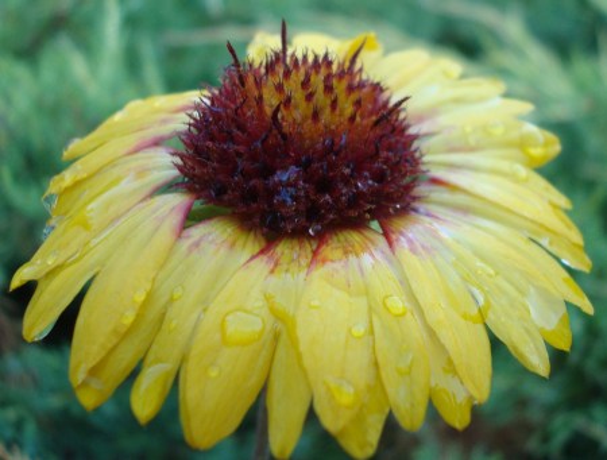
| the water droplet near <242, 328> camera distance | 5 inches |
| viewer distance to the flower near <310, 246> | 5 inches |
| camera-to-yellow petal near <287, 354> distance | 5 inches |
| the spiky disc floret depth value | 6 inches |
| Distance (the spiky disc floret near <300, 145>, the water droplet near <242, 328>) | 1 inch |
